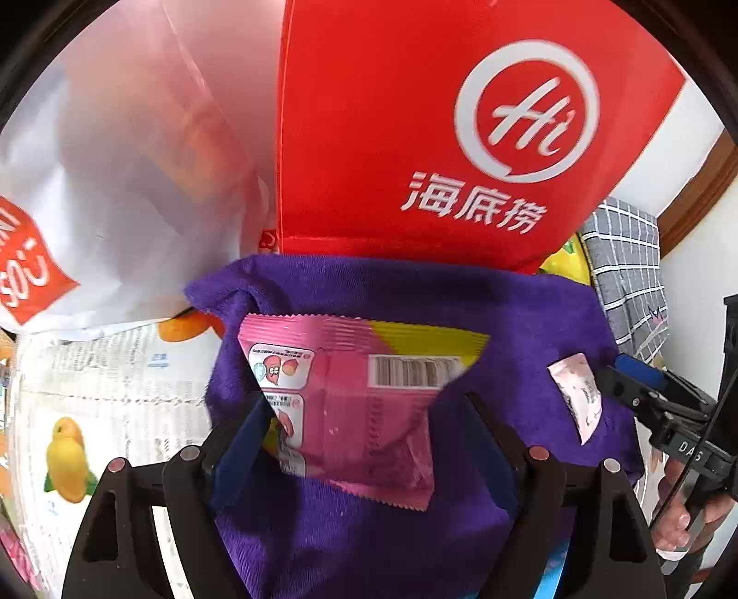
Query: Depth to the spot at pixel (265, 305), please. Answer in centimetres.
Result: Estimated at 15.4 cm.
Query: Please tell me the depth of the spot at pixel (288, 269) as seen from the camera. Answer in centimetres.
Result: It's 16.1 cm away.
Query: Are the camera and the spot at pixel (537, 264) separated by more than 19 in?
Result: no
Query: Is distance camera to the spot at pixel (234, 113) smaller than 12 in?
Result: yes
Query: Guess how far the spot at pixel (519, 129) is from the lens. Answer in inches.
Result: I'd say 3.7 in.
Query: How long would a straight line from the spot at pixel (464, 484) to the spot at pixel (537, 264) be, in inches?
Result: approx 7.2 in
